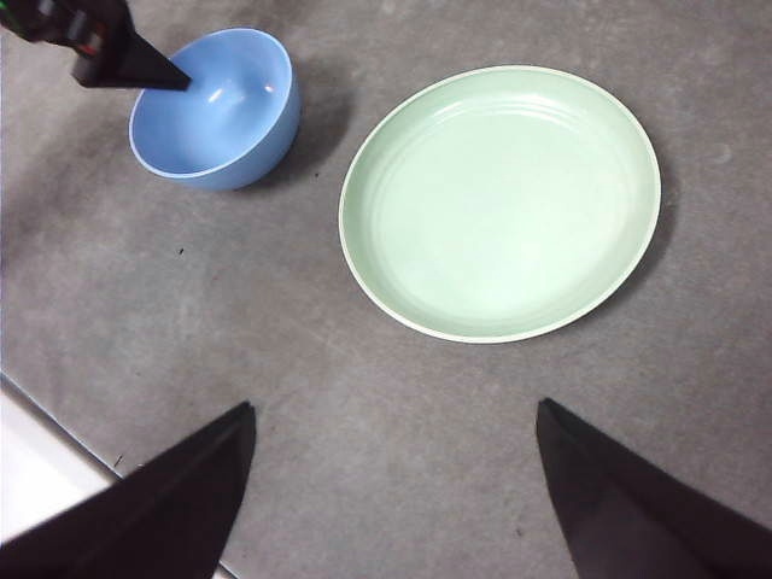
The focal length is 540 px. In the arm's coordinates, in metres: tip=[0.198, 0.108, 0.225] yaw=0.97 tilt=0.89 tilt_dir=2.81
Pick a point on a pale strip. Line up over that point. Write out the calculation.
Pale strip: pixel (42, 463)
Going straight down, the gripper lands at: (510, 507)
Gap right in the picture ~ -0.321 m
Gap up in the picture ~ 0.033 m
Picture right, in the arm's axes = (cos(yaw), sin(yaw)) = (cos(0.97), sin(0.97)) = (0.565, 0.825)
Picture up, in the arm's axes = (-sin(yaw), cos(yaw)) = (-0.825, 0.565)
Move = gap right * picture right + gap up * picture up = -0.321 * (0.565, 0.825) + 0.033 * (-0.825, 0.565) = (-0.209, -0.246) m
Goal = tip + move = (0.198, 0.108) + (-0.209, -0.246) = (-0.011, -0.138) m
Length of the move = sqrt((-0.209)**2 + (-0.246)**2) = 0.323 m
Already lined up (within 0.02 m)? 0.323 >= 0.02, so no
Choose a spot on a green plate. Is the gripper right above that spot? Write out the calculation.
Green plate: pixel (501, 199)
Going straight down, the gripper lands at: (510, 507)
Gap right in the picture ~ 0.012 m
Gap up in the picture ~ 0.191 m
Picture right, in the arm's axes = (cos(yaw), sin(yaw)) = (cos(0.97), sin(0.97)) = (0.565, 0.825)
Picture up, in the arm's axes = (-sin(yaw), cos(yaw)) = (-0.825, 0.565)
Move = gap right * picture right + gap up * picture up = 0.012 * (0.565, 0.825) + 0.191 * (-0.825, 0.565) = (-0.151, 0.118) m
Goal = tip + move = (0.198, 0.108) + (-0.151, 0.118) = (0.047, 0.226) m
Length of the move = sqrt((-0.151)**2 + 0.118**2) = 0.192 m
Lined up (within 0.02 m)? 0.192 >= 0.02, so no
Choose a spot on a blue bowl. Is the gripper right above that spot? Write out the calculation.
Blue bowl: pixel (218, 109)
Going straight down, the gripper lands at: (510, 507)
Gap right in the picture ~ -0.208 m
Gap up in the picture ~ 0.309 m
Picture right, in the arm's axes = (cos(yaw), sin(yaw)) = (cos(0.97), sin(0.97)) = (0.565, 0.825)
Picture up, in the arm's axes = (-sin(yaw), cos(yaw)) = (-0.825, 0.565)
Move = gap right * picture right + gap up * picture up = -0.208 * (0.565, 0.825) + 0.309 * (-0.825, 0.565) = (-0.372, 0.003) m
Goal = tip + move = (0.198, 0.108) + (-0.372, 0.003) = (-0.174, 0.111) m
Length of the move = sqrt((-0.372)**2 + 0.003**2) = 0.372 m
Lined up (within 0.02 m)? 0.372 >= 0.02, so no
